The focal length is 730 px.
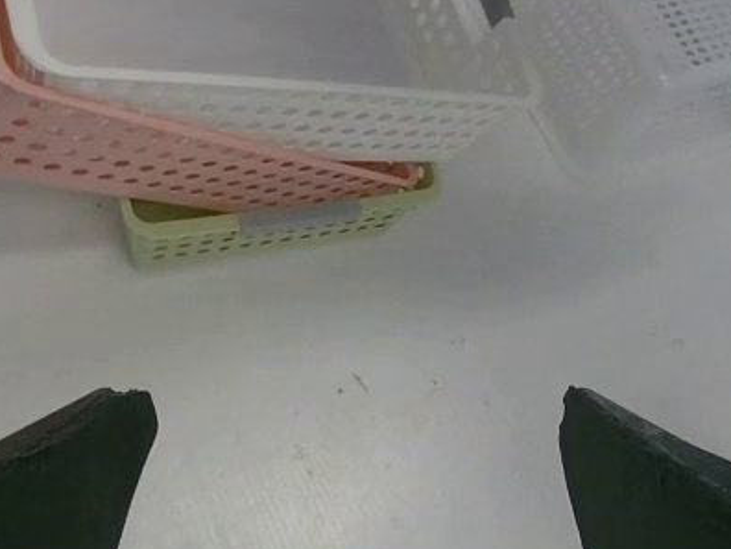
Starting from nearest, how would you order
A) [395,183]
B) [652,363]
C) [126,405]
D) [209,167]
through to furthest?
[126,405], [209,167], [395,183], [652,363]

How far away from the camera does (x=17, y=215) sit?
0.470 m

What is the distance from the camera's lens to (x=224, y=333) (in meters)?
0.485

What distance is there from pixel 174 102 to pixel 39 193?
202 mm

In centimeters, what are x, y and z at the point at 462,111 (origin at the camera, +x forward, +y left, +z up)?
(42.9, -5.6, 9.4)

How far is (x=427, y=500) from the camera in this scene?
1.595ft

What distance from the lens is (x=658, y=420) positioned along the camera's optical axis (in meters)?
0.575

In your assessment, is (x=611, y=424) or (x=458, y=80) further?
(x=458, y=80)

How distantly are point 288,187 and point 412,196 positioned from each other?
9.5 centimetres

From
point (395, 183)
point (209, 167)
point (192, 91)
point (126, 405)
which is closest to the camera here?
point (126, 405)

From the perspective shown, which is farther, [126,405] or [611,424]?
[126,405]

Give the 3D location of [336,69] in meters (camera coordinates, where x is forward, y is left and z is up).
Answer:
(0.484, 0.019, 0.134)

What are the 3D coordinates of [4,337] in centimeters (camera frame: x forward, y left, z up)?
(43.7, 22.3, -3.9)

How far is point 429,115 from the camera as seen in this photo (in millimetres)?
419

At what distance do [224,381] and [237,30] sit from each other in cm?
22.2

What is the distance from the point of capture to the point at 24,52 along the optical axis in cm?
28.2

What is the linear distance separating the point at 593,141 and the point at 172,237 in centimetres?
38.8

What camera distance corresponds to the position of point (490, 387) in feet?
1.759

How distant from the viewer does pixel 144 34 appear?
417 millimetres

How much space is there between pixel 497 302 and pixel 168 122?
314 mm

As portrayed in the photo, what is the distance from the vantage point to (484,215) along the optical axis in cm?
59.6

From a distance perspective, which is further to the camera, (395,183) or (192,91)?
(395,183)

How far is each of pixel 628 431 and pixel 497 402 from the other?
0.429m
